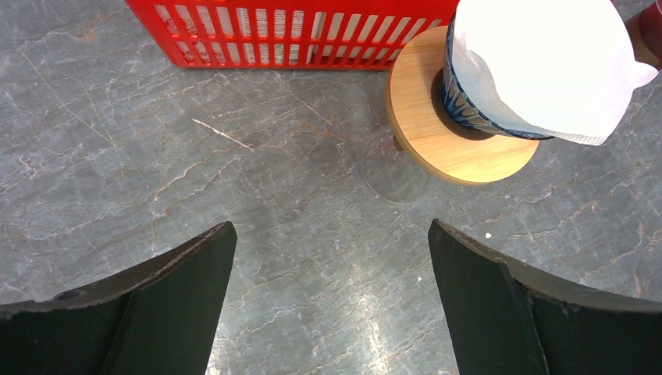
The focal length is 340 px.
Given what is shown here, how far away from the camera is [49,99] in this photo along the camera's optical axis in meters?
0.317

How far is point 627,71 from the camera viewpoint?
0.173 meters

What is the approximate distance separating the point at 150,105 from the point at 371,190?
241mm

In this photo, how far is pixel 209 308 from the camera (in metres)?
0.117

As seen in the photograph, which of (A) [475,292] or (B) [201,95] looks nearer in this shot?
(A) [475,292]

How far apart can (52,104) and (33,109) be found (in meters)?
0.016

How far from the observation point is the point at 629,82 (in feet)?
0.561

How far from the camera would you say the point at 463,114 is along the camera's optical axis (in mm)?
202

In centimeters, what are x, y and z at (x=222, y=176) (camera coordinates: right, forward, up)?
(-11.4, 33.5, 1.2)

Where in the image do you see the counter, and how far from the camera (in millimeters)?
[118,141], 322 millimeters

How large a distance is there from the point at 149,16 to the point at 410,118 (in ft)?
0.698

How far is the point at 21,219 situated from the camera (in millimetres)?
292

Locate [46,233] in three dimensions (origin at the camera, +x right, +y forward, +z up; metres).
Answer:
(-0.255, 0.293, -0.040)

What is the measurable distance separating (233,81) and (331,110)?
0.109 metres

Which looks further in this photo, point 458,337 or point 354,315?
point 354,315

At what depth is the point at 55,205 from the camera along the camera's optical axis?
0.982 ft

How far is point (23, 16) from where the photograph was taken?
0.328 meters

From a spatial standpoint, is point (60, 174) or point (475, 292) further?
point (60, 174)
